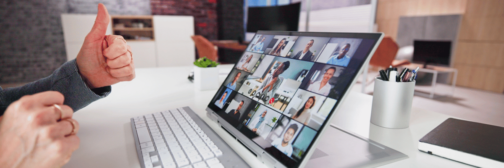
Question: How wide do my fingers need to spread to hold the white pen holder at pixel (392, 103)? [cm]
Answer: The white pen holder at pixel (392, 103): about 8.2cm.

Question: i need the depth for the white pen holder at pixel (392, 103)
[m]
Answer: 0.659m or so.

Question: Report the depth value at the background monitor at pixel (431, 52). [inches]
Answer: Roughly 161.7in from the viewpoint.

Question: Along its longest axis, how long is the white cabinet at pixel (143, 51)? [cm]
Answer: 189.4cm end to end.

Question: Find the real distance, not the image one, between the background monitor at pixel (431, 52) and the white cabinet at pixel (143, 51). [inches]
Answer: My estimate is 155.8in.

